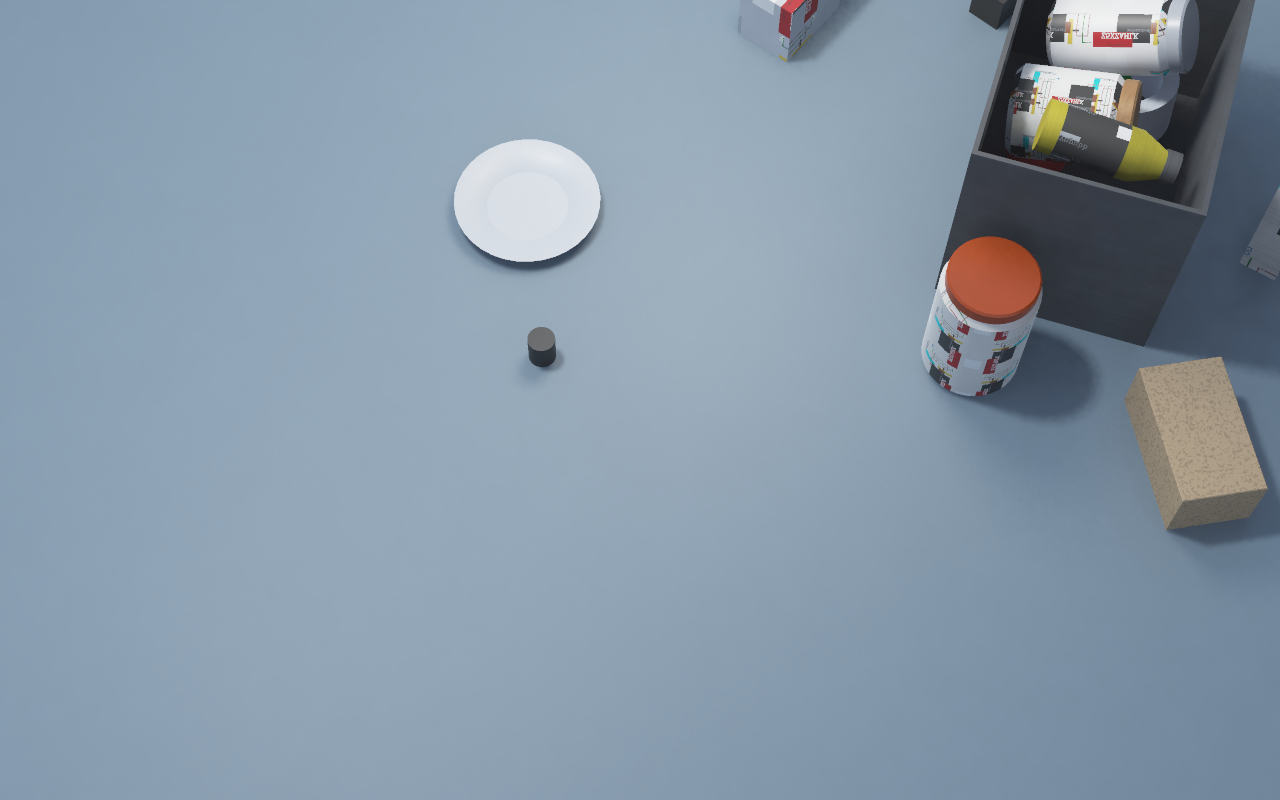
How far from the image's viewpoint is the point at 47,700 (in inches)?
64.82

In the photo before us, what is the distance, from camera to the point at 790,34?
6.323ft

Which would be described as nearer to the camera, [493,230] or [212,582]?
[212,582]

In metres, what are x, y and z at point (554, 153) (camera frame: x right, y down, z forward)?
(-0.083, -0.239, 1.897)

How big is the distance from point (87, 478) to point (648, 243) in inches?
22.04

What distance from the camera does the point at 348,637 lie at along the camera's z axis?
5.495 ft

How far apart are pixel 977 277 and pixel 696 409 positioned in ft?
0.927

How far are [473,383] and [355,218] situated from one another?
8.50 inches

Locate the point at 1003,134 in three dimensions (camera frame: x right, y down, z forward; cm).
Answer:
(35.7, -26.1, 192.4)

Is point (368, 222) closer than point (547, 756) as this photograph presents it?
No

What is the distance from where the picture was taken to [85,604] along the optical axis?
1687 millimetres

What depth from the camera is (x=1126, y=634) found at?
1682 mm

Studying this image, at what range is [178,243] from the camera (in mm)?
1860

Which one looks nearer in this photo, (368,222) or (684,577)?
(684,577)

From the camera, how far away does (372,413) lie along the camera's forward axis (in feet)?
5.829

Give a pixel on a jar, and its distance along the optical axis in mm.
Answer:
[1123, 36], 1749 mm

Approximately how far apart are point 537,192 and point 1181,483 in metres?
0.659

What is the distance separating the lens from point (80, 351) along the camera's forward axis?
1.804 metres
